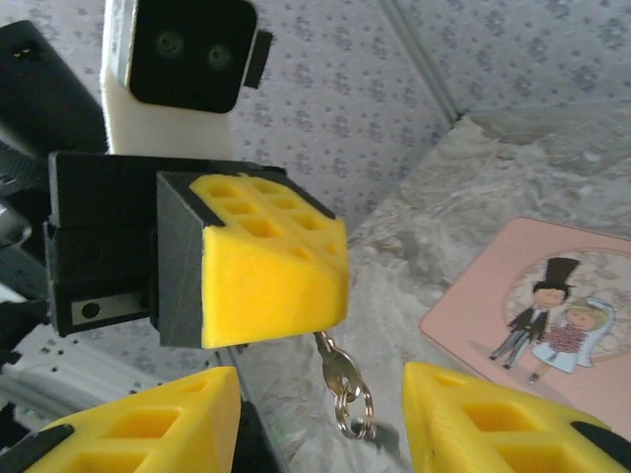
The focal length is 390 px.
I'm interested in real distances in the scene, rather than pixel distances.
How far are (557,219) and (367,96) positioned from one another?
480 mm

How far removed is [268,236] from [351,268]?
24.53 inches

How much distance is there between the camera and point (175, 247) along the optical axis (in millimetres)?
114

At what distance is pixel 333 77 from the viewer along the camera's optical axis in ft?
2.599

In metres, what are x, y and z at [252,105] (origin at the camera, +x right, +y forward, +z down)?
(-0.124, 0.742, -0.253)

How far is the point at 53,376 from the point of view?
412mm

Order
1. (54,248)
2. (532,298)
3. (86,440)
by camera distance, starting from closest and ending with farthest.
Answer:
(86,440)
(54,248)
(532,298)

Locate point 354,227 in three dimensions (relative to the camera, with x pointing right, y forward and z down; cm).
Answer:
(8.7, 89.7, -2.3)

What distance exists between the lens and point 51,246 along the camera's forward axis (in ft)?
0.413

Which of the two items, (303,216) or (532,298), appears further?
(532,298)

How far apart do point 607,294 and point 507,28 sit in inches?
20.99

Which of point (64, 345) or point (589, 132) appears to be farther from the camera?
point (589, 132)

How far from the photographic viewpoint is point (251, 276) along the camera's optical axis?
0.099m

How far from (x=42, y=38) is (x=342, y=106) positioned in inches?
27.25

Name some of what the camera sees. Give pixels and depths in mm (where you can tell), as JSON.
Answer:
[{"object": "small silvery metal key", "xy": [337, 372]}, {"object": "cartoon couple", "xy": [531, 320], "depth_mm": 342}]

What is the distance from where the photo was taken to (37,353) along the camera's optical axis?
1.336 feet

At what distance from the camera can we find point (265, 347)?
28.76 inches

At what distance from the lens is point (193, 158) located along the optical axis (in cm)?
15.0
